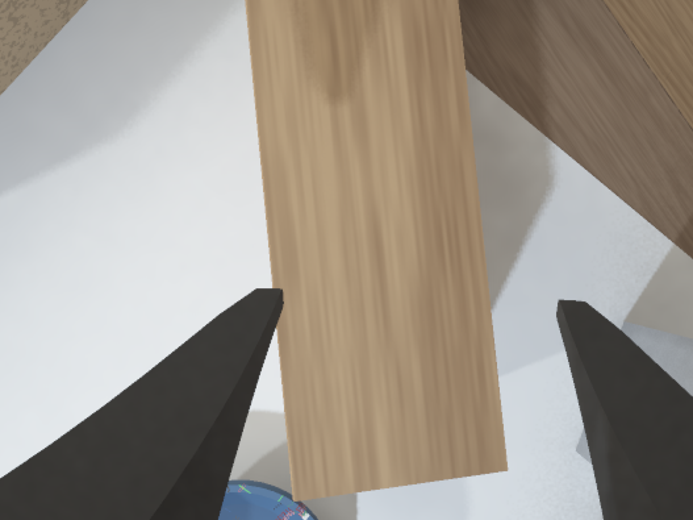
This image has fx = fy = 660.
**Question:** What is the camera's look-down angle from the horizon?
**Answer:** 89 deg

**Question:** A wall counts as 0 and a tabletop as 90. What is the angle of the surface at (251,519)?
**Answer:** 90 deg

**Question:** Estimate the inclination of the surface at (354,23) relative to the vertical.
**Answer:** 90 deg

